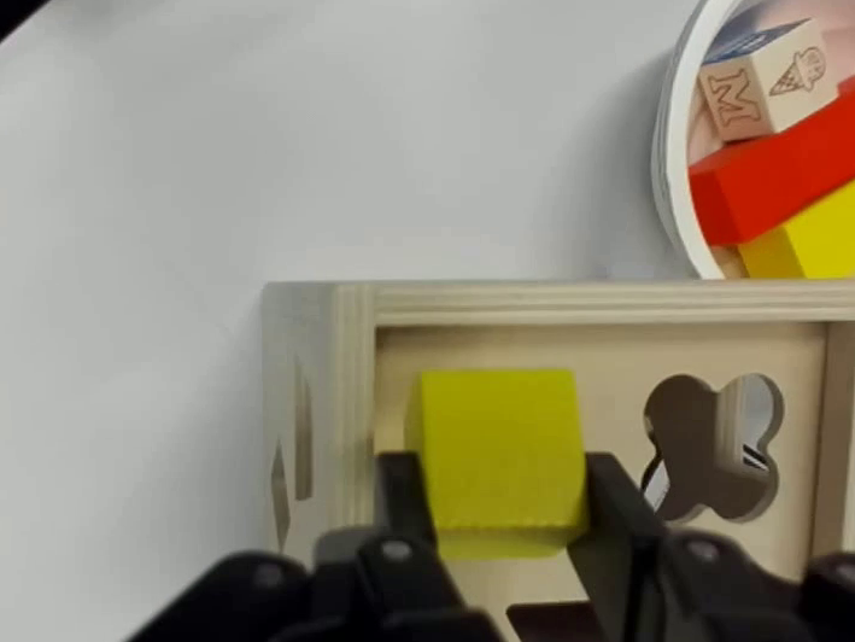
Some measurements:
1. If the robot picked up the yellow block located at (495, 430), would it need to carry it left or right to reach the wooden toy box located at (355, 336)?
left
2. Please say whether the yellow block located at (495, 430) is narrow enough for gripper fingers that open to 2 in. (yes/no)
Yes.
